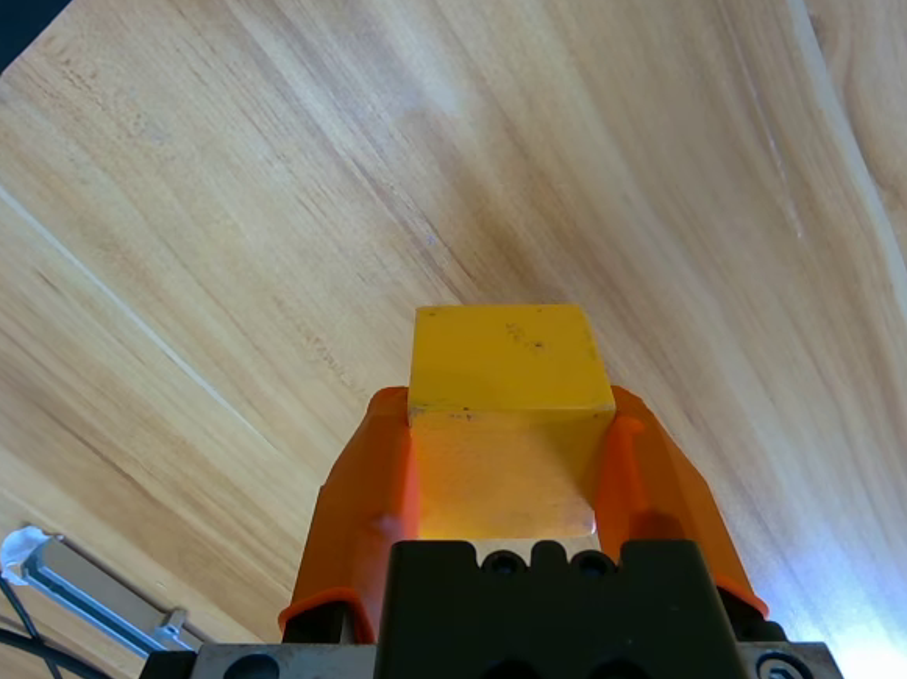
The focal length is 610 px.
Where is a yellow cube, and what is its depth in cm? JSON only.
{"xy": [512, 403], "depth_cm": 12.0}
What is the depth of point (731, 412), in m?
0.221
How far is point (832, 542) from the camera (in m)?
0.253
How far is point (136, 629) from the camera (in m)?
0.276
